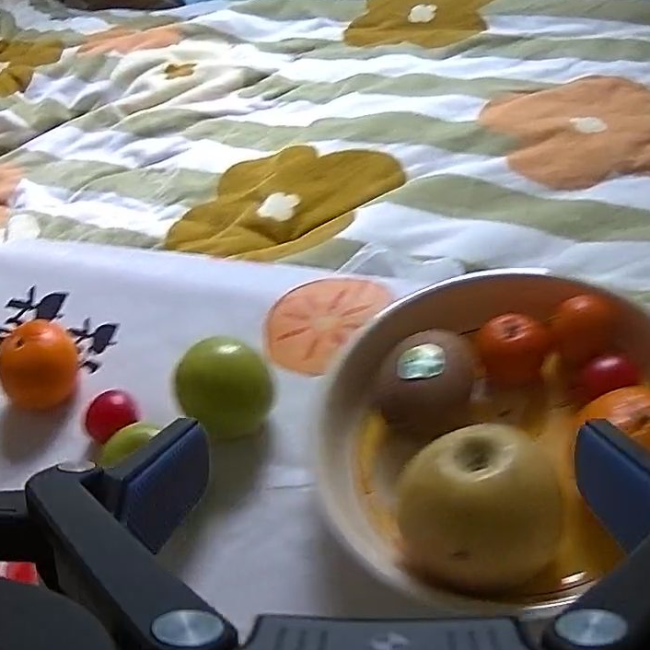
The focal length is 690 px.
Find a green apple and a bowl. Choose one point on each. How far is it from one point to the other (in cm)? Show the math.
Green apple: at (221, 380), depth ~ 34.3 cm
Bowl: at (359, 455), depth ~ 33.8 cm
Offset in the image plane ~ 8.0 cm
Depth offset = 34.3 - 33.8 = 0.5 cm
Distance = sqrt(offset in the image plane**2 + depth offset**2) = sqrt(8.0**2 + 0.5**2) = 8.0 cm
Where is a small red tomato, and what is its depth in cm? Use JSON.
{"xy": [113, 409], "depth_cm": 36.3}
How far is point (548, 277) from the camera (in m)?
0.377
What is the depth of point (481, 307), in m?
0.385
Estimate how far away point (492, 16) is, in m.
1.141
